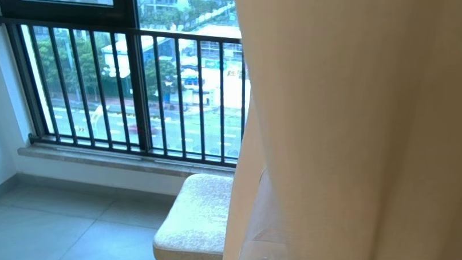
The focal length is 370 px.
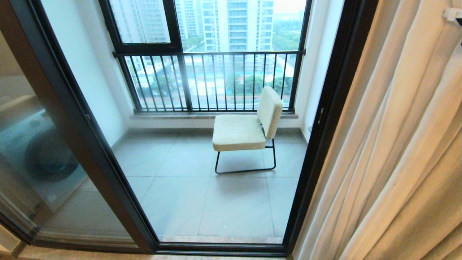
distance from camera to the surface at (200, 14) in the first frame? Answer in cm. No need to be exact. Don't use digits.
one hundred ninety-five centimetres
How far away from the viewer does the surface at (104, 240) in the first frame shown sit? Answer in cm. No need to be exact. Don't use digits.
two hundred seven centimetres
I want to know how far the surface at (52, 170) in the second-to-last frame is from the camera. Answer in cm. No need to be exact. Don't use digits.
two hundred forty-six centimetres
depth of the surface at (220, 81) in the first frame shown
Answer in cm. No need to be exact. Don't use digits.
two hundred seven centimetres
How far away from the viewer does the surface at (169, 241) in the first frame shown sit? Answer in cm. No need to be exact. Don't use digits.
one hundred fifty centimetres
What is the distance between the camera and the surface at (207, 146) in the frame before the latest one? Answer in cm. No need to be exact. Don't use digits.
two hundred twenty-seven centimetres
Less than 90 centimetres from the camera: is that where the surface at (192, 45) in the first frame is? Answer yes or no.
no
